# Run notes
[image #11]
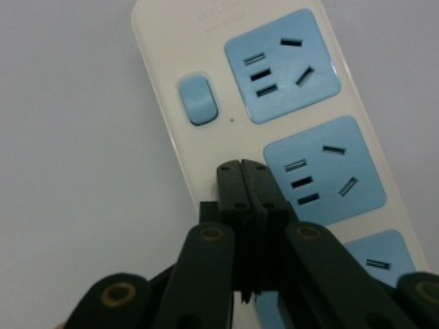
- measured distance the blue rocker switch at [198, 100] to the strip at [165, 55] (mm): 23
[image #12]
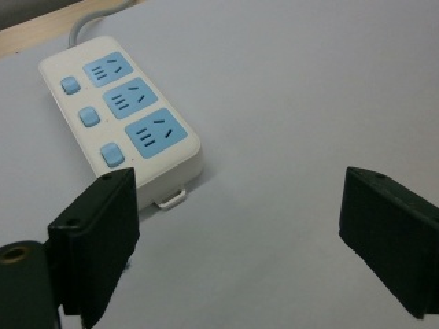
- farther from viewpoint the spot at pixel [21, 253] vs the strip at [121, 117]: strip at [121, 117]
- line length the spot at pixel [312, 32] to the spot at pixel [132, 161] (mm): 244
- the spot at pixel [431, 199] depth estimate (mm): 207
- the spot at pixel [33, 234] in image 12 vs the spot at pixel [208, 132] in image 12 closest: spot at pixel [33, 234] in image 12
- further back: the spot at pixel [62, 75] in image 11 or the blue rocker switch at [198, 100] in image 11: spot at pixel [62, 75] in image 11
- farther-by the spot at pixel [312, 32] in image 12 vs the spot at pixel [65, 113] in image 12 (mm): 97
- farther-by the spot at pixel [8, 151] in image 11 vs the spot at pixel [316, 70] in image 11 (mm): 52
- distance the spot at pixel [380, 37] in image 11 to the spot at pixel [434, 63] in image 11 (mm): 25
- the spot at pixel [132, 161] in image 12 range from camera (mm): 195
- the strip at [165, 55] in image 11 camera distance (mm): 116
